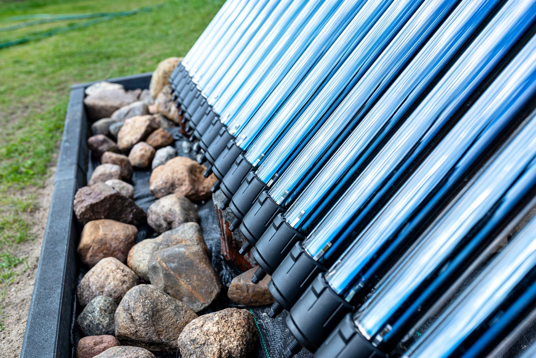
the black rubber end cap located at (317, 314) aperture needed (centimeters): 8.0
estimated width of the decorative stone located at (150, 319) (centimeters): 14.0
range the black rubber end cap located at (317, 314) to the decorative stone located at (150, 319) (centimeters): 43.5
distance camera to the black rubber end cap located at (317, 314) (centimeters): 85.0
